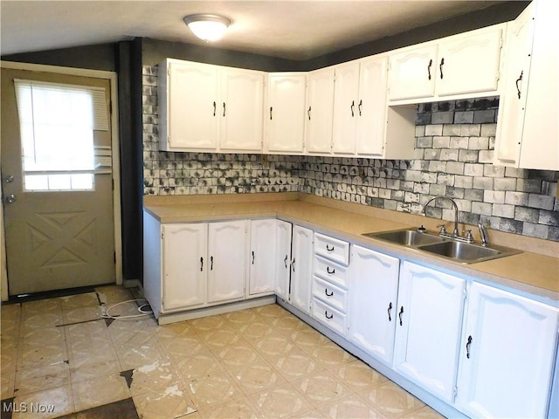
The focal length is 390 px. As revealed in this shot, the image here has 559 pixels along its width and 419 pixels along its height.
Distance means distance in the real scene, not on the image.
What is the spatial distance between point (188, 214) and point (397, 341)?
5.91ft

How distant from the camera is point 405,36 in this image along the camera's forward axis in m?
3.03

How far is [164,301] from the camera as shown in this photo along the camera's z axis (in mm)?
3115

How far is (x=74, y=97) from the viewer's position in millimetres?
3613

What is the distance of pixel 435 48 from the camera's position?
7.96 feet

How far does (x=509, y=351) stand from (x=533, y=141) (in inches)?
38.6

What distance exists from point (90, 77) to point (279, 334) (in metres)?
2.90

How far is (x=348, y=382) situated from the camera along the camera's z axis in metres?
2.43

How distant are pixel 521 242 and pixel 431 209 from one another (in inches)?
26.1

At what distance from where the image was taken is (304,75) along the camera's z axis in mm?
3596

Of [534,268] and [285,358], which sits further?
[285,358]

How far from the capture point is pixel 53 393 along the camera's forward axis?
2.24 m

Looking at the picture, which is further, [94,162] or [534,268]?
[94,162]

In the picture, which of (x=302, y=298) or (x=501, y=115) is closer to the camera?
(x=501, y=115)

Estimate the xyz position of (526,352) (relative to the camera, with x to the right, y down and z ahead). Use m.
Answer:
(1.09, 0.63, 1.72)

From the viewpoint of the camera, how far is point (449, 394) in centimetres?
207

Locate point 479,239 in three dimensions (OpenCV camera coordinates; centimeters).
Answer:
(129, 19, 251)

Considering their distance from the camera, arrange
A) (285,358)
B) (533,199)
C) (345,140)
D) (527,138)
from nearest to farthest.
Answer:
1. (527,138)
2. (533,199)
3. (285,358)
4. (345,140)

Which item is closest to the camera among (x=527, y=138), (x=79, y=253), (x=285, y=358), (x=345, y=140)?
(x=527, y=138)

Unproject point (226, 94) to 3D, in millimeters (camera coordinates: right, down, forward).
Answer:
(-468, -1017, 3465)

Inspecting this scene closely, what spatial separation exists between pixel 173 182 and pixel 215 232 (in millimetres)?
748

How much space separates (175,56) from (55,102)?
1164 millimetres

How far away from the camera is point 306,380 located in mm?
2447
